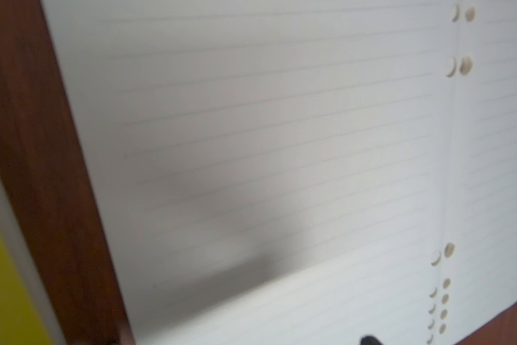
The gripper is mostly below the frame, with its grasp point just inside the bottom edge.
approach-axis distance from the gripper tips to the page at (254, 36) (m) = 0.038
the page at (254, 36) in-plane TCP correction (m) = right by 0.003 and up by 0.083
